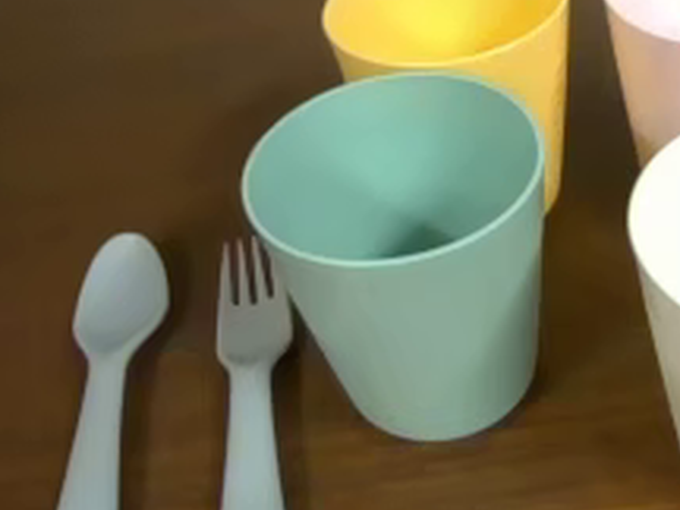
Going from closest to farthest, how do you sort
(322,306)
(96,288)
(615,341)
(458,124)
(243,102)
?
(322,306)
(458,124)
(615,341)
(96,288)
(243,102)

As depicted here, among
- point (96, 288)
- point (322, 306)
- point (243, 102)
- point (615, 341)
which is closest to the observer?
point (322, 306)

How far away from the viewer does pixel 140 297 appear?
0.361 metres

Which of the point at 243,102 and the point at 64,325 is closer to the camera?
the point at 64,325

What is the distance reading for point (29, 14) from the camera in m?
0.571

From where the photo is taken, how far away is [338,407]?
317mm

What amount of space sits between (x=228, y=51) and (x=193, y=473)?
0.795ft

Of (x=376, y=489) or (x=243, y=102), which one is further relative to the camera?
(x=243, y=102)

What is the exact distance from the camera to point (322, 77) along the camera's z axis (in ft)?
1.490

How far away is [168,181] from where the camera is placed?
424 millimetres

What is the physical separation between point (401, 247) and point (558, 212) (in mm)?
68

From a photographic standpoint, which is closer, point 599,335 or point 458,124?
point 458,124

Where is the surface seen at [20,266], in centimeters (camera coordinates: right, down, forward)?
(-12.4, 0.4, 40.5)

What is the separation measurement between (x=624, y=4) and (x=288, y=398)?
6.26 inches

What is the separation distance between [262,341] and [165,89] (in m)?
0.186

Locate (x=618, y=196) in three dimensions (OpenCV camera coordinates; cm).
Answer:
(9.7, -2.1, 35.4)

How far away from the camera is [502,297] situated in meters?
0.254

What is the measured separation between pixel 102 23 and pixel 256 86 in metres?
0.131

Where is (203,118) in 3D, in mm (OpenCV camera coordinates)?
(-60, -61, 452)

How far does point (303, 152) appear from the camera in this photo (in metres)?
0.283

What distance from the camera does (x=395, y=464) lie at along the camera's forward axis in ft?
0.974

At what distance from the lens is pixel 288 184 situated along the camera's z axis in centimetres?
27.9

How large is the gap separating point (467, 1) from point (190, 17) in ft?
0.731
